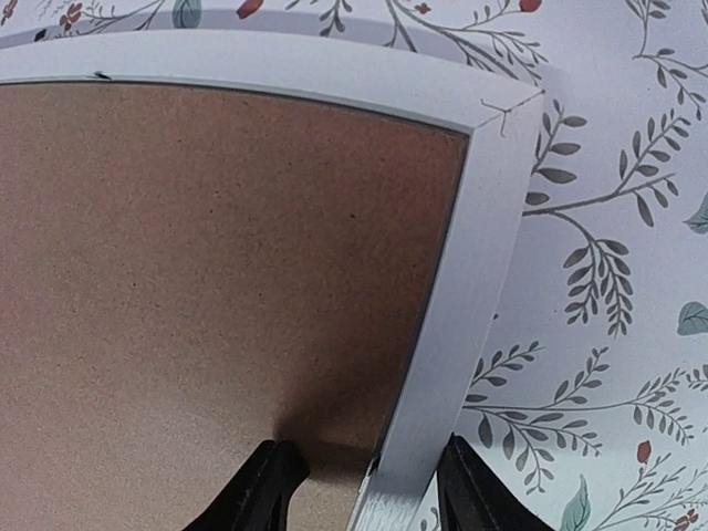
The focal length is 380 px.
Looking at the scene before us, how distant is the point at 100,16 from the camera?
10.2 cm

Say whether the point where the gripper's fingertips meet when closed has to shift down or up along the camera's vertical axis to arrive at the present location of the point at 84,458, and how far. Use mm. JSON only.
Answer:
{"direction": "down", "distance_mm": 22}

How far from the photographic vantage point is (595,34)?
83 millimetres

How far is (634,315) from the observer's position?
0.295ft

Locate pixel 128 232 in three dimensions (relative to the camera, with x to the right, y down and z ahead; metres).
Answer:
(-0.065, -0.009, 0.095)

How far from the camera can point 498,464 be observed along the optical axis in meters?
0.10

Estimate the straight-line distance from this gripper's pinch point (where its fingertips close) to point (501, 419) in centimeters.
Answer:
4.2

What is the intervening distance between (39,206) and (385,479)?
0.465ft

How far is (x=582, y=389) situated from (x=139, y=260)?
134 millimetres

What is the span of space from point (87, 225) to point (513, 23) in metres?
0.14

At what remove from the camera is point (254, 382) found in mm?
95

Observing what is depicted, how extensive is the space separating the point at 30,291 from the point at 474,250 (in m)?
0.15

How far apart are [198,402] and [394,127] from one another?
0.297 ft

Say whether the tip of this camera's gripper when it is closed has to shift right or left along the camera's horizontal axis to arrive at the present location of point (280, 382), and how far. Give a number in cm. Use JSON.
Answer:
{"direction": "left", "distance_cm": 2.1}

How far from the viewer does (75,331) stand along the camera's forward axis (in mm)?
100

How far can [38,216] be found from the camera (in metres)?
0.10

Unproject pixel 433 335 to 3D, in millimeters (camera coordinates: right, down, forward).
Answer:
(18, 17, 85)

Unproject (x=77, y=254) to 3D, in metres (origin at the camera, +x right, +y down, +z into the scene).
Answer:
(-0.088, -0.003, 0.097)

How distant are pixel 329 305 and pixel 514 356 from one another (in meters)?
0.05

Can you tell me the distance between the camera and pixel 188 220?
0.09 m

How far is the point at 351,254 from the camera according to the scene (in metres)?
0.09

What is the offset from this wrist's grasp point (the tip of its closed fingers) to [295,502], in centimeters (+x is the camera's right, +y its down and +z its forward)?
(-2.0, 2.0, 0.5)
